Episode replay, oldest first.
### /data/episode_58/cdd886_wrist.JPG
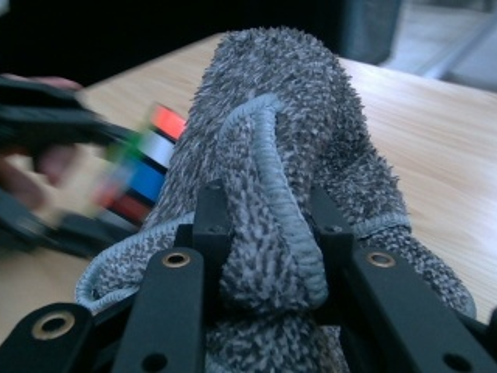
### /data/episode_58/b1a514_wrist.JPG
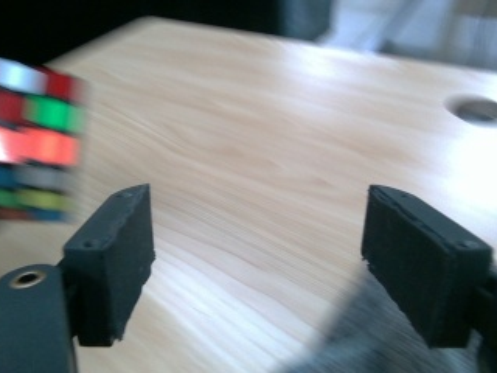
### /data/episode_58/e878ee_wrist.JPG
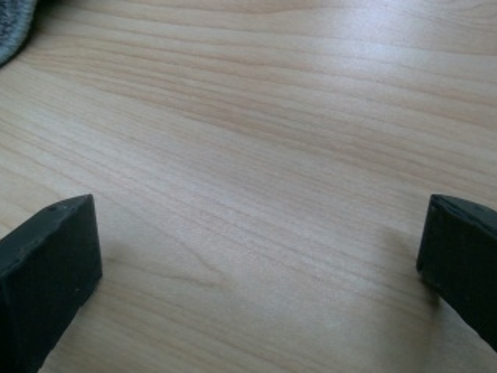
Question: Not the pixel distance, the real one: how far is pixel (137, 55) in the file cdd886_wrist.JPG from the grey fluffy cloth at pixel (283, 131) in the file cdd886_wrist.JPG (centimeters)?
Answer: Approximately 112.3cm.

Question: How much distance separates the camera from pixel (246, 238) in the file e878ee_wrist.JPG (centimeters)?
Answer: Approximately 10.1cm.

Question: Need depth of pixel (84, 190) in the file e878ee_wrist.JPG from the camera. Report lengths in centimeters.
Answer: Approximately 10.6cm.

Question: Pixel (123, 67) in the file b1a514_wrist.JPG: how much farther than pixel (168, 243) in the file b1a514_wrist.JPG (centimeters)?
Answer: Approximately 23.1cm.

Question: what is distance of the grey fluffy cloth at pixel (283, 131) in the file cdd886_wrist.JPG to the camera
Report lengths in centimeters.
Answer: Approximately 9.3cm.

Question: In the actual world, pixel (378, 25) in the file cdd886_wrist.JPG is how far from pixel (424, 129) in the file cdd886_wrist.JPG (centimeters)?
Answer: Approximately 155.6cm.

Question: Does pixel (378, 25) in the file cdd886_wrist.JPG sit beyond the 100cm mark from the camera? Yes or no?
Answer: Yes.

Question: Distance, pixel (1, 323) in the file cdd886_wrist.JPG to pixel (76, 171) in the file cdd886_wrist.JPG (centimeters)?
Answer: Approximately 16.8cm.

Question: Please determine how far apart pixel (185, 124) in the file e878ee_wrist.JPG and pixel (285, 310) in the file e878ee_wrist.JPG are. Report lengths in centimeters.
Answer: Approximately 7.0cm.

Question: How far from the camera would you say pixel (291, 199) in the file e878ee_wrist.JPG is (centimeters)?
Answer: Approximately 10.7cm.

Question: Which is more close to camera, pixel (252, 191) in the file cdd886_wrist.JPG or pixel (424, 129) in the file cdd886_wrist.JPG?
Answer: Pixel (252, 191) in the file cdd886_wrist.JPG.

